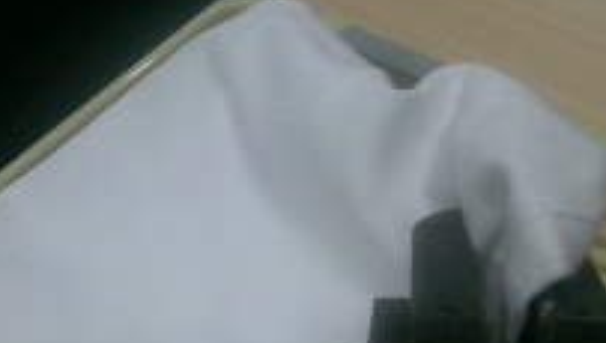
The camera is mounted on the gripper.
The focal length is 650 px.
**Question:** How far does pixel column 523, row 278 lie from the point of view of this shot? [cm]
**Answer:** 8.3 centimeters.

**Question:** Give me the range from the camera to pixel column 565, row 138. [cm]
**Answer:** 10.9 centimeters.

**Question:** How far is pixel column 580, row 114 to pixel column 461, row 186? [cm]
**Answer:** 20.7 centimeters.

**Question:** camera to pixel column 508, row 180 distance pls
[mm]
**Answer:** 98 millimeters.

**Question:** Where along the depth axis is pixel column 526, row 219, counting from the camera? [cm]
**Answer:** 8.8 centimeters.

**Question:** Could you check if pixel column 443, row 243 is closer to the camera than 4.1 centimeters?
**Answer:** Nope.

